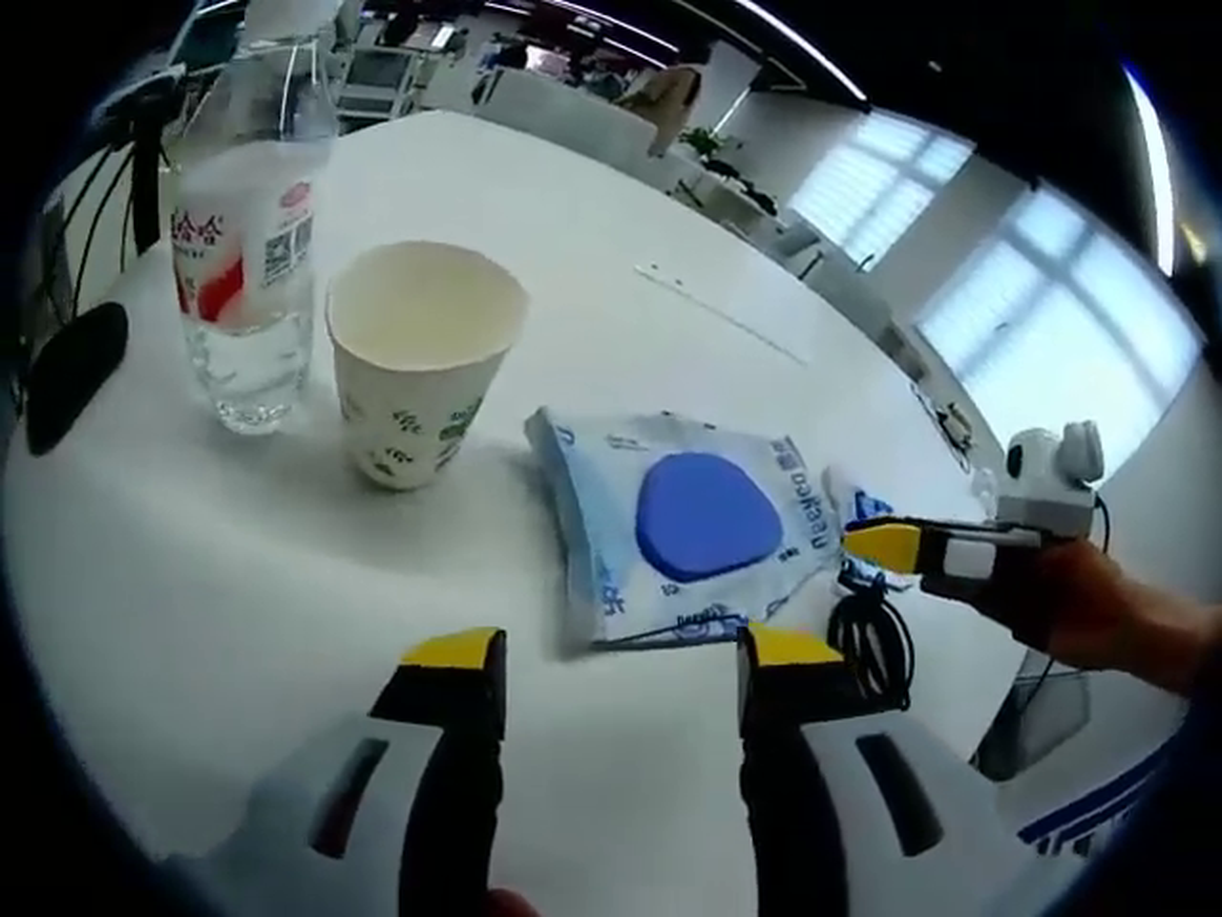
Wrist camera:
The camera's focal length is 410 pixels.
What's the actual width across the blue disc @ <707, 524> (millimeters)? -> 70
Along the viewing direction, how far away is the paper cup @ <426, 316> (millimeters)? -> 106
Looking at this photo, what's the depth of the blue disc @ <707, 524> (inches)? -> 8.2
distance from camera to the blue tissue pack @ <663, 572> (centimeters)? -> 18.2
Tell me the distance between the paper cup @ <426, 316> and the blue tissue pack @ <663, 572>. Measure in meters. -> 0.145
